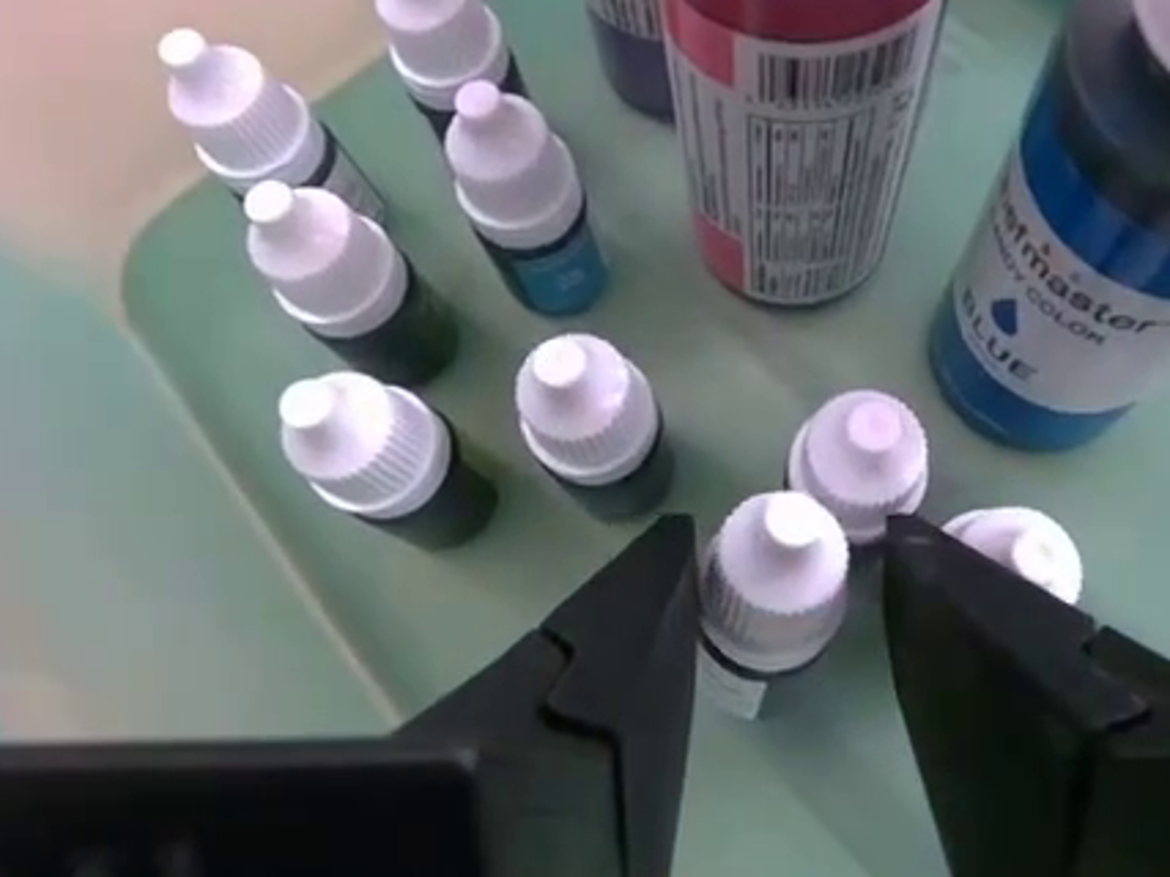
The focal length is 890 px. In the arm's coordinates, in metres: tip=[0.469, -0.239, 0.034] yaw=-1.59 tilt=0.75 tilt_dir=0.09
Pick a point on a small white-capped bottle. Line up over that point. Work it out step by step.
Small white-capped bottle: pixel (771, 568)
Spot straight below the gripper: (799, 550)
Gap right in the picture ~ -0.003 m
Gap up in the picture ~ -0.004 m
Picture right, in the arm's axes = (cos(yaw), sin(yaw)) = (cos(-1.59), sin(-1.59)) = (-0.019, -1.000)
Picture up, in the arm's axes = (-sin(yaw), cos(yaw)) = (1.000, -0.019)
Move = gap right * picture right + gap up * picture up = -0.003 * (-0.019, -1.000) + (-0.004) * (1.000, -0.019) = (-0.004, 0.003) m
New position = tip + move = (0.469, -0.239) + (-0.004, 0.003) = (0.465, -0.236) m
Distance to move = sqrt((-0.004)**2 + 0.003**2) = 0.005 m
Lined up before the move (within 0.02 m)? 0.005 < 0.02, so yes
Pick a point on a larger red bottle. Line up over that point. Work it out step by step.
Larger red bottle: pixel (798, 67)
Spot straight below the gripper: (799, 550)
Gap right in the picture ~ 0.002 m
Gap up in the picture ~ 0.049 m
Picture right, in the arm's axes = (cos(yaw), sin(yaw)) = (cos(-1.59), sin(-1.59)) = (-0.019, -1.000)
Picture up, in the arm's axes = (-sin(yaw), cos(yaw)) = (1.000, -0.019)
Move = gap right * picture right + gap up * picture up = 0.002 * (-0.019, -1.000) + 0.049 * (1.000, -0.019) = (0.049, -0.003) m
New position = tip + move = (0.469, -0.239) + (0.049, -0.003) = (0.518, -0.242) m
Distance to move = sqrt(0.049**2 + (-0.003)**2) = 0.049 m
Lined up before the move (within 0.02 m)? 0.049 >= 0.02, so no
